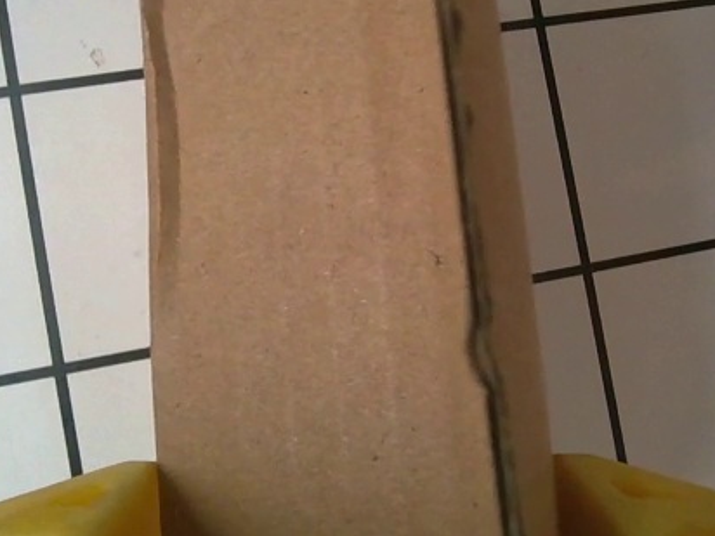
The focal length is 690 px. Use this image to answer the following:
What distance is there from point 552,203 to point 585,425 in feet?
0.287

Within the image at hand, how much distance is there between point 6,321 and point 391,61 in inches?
7.98

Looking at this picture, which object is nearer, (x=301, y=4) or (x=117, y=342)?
(x=301, y=4)

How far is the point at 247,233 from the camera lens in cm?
8.2

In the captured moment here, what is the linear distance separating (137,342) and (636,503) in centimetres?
19.8

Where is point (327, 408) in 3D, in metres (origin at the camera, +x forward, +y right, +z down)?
(0.079, -0.003, 0.016)

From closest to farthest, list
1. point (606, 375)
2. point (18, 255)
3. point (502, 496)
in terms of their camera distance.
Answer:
point (502, 496) → point (18, 255) → point (606, 375)

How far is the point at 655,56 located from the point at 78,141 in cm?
22.8

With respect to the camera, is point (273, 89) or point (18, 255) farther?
point (18, 255)

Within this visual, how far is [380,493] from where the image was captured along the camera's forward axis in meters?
0.077

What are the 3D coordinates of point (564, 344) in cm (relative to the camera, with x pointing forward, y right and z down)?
(27.0, 8.1, 2.9)

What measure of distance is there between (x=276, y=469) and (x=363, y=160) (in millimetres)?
37

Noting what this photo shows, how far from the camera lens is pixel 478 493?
74mm

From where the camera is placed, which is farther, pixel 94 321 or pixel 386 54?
pixel 94 321

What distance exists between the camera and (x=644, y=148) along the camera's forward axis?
0.910 ft

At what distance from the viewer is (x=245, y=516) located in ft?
0.269

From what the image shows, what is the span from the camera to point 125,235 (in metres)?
0.241

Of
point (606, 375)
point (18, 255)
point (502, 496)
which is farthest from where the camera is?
point (606, 375)

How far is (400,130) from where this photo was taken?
0.079 meters

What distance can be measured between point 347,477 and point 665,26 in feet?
0.883

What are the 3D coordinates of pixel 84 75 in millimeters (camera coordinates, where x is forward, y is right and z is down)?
(240, -98, -69)

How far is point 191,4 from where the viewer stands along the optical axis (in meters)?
0.087

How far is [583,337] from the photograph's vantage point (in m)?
0.271
